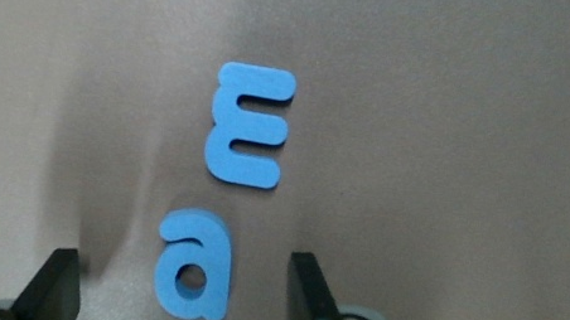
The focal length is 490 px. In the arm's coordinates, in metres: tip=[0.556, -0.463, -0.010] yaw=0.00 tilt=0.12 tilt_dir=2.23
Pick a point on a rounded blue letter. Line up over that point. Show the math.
Rounded blue letter: at (192, 263)
Going straight down, the gripper lands at: (183, 285)
Offset right in the image ≈ 0.003 m
Offset up in the image ≈ 0.009 m
Image right, in the arm's axes = (cos(yaw), sin(yaw)) = (cos(0.00), sin(0.00)) = (1.000, 0.000)
Image up, in the arm's axes = (-sin(yaw), cos(yaw)) = (0.000, 1.000)
Move = offset right × image right + offset up × image up = 0.003 × (1.000, 0.000) + 0.009 × (0.000, 1.000) = (0.003, 0.009) m
Goal = tip + move = (0.556, -0.463) + (0.003, 0.009) = (0.559, -0.454) m
Length of the move = √(0.003² + 0.009²) = 0.009 m
Lined up before the move (within 0.02 m)? 0.009 < 0.02, so yes
